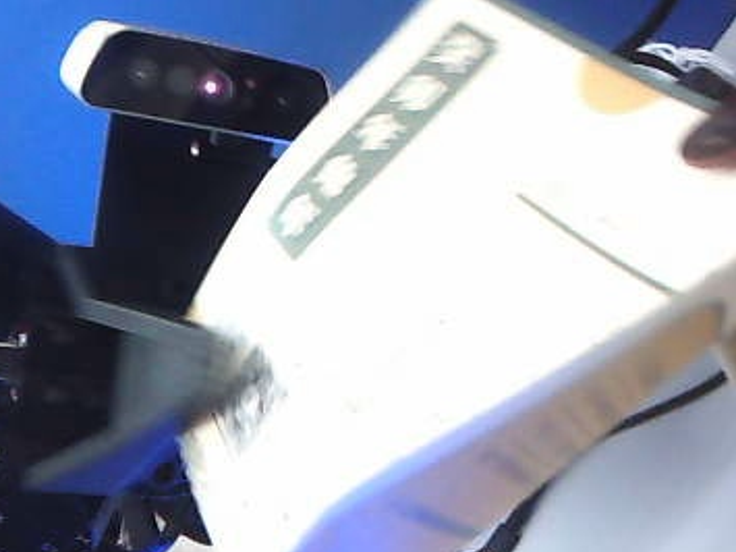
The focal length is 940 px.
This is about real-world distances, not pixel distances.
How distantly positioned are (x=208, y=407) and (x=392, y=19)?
414 millimetres

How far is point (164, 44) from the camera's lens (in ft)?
0.834

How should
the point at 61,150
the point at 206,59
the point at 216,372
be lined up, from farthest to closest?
the point at 61,150 → the point at 206,59 → the point at 216,372

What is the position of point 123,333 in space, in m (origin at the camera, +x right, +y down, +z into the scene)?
(-0.061, 0.014, 0.231)

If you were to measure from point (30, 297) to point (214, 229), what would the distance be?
0.060 meters

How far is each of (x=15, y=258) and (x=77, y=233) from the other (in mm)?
253

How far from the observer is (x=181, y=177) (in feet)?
0.878

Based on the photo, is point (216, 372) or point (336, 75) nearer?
point (216, 372)

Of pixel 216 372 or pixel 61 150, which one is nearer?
pixel 216 372

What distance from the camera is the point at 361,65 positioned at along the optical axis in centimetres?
56.6

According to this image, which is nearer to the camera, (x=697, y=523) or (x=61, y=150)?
(x=697, y=523)

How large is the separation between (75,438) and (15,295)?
0.106 metres

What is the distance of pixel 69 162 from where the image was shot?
0.556 meters

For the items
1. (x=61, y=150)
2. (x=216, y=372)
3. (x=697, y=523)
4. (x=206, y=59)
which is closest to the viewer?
(x=216, y=372)

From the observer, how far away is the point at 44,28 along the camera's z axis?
539 mm

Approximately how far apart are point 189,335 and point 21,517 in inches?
7.60

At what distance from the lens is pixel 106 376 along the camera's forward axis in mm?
232

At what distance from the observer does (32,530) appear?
0.343 meters

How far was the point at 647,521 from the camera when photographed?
39.0cm

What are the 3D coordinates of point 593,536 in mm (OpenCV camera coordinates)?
(95, 111, 414)

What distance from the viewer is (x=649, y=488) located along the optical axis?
401 mm

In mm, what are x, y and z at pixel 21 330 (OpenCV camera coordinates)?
(-86, 14, 229)

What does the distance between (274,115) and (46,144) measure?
0.332 metres
